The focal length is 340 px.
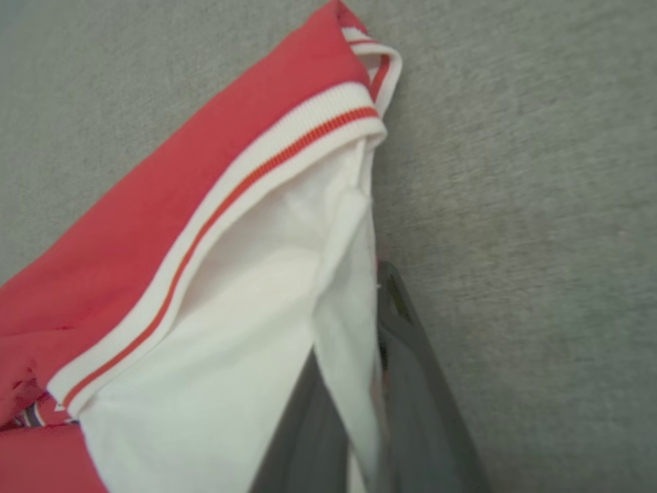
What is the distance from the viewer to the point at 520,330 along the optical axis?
0.083m

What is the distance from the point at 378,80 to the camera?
102 millimetres

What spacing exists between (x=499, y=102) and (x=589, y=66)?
0.076 ft

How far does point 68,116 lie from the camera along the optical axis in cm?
19.5

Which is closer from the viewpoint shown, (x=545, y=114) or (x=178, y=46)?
(x=545, y=114)

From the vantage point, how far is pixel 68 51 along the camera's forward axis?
0.207 m

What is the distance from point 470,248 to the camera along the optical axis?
9.0 cm

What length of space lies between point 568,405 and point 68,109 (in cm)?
26.6

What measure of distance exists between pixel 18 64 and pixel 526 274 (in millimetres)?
350

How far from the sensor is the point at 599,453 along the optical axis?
7.3 centimetres

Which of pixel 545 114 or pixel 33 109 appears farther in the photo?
pixel 33 109

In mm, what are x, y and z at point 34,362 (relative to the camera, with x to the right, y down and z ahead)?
(-139, 55, 164)

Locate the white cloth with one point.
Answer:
(227,329)

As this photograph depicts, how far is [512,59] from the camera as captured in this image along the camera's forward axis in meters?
0.088

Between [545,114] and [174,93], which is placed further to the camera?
[174,93]

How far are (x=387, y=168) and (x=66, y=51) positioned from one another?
0.750ft

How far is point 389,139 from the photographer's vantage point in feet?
0.338

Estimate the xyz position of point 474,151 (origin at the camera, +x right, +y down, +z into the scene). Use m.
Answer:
(0.041, -0.027, 0.091)
